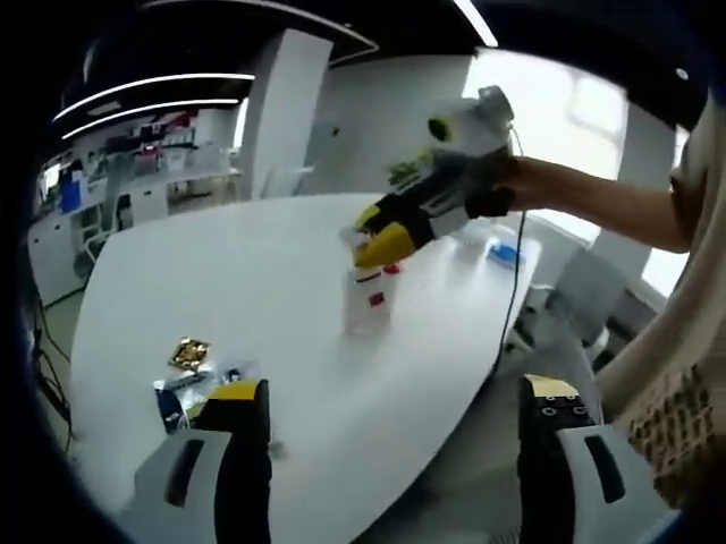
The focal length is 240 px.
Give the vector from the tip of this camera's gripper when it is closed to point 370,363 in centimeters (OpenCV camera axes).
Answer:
(-2.3, 8.4, 24.2)

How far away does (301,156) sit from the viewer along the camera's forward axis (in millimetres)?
2643

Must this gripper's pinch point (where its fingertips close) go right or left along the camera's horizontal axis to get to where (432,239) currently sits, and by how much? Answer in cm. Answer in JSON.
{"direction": "right", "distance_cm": 4.1}

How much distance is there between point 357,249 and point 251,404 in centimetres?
15.0

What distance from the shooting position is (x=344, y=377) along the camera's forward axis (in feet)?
1.083

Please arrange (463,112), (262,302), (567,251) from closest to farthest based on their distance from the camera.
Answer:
(463,112)
(262,302)
(567,251)

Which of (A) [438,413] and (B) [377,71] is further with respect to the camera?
(B) [377,71]

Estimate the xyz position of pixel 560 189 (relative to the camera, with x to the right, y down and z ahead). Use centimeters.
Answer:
(18.1, -9.3, 18.9)

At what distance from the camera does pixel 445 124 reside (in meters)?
0.163

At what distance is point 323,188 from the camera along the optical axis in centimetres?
322.1

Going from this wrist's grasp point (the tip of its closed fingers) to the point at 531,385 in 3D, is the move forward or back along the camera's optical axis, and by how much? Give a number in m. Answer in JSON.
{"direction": "back", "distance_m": 0.036}

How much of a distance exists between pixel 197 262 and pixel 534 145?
2556 millimetres

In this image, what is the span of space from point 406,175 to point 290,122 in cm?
212.9

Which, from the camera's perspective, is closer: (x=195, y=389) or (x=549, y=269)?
(x=195, y=389)

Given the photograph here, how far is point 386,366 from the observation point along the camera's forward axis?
366 millimetres

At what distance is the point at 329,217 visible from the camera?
3.198ft

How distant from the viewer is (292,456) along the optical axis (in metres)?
0.206

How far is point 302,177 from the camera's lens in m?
1.359

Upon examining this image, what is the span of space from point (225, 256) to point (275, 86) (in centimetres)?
246.1

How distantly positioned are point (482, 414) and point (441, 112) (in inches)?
15.30

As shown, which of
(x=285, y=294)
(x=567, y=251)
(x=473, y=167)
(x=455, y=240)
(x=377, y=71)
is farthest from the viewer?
(x=377, y=71)

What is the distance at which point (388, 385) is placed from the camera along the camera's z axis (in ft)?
1.093

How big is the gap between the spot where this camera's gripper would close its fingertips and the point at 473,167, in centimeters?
17.5

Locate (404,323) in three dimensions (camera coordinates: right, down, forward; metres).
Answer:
(0.035, 0.088, 0.470)

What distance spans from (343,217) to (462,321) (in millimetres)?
707

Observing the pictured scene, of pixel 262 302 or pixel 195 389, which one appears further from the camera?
pixel 262 302

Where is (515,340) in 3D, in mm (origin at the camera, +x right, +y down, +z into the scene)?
(835, 399, 1364)
